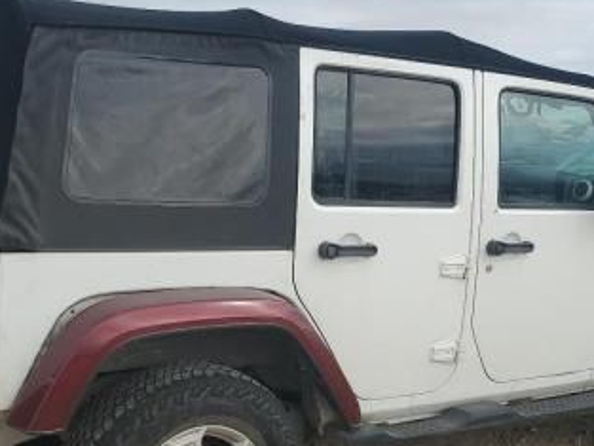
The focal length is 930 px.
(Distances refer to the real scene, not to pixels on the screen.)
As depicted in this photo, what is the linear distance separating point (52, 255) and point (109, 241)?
179 millimetres

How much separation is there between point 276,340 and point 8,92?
1.18m

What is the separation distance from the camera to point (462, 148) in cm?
361

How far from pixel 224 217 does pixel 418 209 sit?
0.80 m

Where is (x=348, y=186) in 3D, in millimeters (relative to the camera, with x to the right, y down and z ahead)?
(184, -127, 3344)

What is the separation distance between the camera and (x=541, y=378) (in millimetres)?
3953

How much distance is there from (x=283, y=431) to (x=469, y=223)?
1124 mm

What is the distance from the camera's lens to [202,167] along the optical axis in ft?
10.0

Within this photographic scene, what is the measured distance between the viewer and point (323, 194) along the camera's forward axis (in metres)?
3.28

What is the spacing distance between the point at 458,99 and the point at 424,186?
379 millimetres

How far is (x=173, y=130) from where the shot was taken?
3.01 m

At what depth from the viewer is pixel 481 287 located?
12.0ft

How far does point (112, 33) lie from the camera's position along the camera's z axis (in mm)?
2894

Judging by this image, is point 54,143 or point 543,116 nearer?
point 54,143

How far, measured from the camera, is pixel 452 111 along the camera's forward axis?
11.9ft

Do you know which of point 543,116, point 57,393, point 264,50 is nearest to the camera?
point 57,393

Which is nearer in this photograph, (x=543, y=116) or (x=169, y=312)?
(x=169, y=312)

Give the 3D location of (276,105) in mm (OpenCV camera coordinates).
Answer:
(-69, -392, 3183)

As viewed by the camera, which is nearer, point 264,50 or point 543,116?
point 264,50

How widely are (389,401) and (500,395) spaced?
61 cm

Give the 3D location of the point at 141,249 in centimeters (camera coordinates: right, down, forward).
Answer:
(-48, 8, 292)

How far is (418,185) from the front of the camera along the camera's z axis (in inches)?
139

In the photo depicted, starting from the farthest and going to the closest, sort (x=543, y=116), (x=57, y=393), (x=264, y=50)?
(x=543, y=116), (x=264, y=50), (x=57, y=393)
